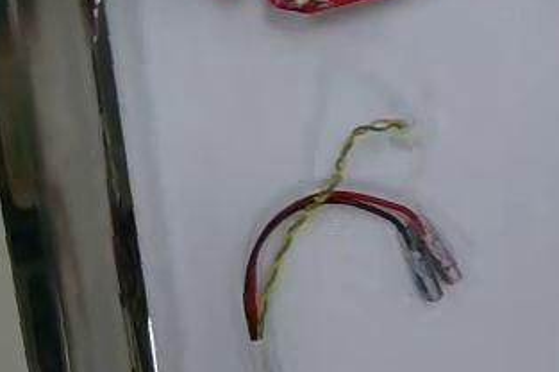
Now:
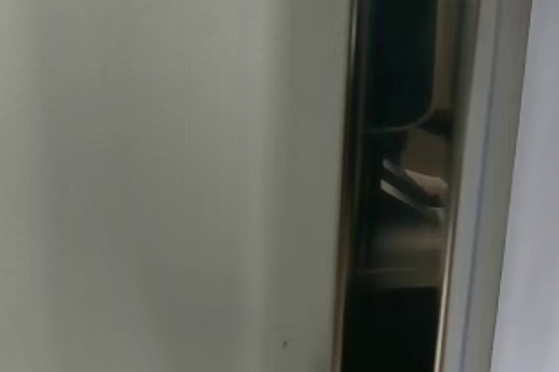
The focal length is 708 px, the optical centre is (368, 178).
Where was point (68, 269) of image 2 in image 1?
out of view
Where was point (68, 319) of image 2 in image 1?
out of view
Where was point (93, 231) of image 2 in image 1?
out of view
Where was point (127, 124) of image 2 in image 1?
out of view
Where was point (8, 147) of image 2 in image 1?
out of view
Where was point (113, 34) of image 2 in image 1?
out of view
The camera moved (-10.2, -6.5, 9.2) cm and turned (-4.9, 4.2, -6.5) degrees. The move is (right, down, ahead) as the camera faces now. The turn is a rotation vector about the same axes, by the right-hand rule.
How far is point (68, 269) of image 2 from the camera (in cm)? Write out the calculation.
Same point in image 1: out of view, so can't triangulate
Estimated depth: about 10.4 cm
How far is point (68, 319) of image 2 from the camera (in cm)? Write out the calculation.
Same point in image 1: out of view, so can't triangulate
Estimated depth: about 10.6 cm
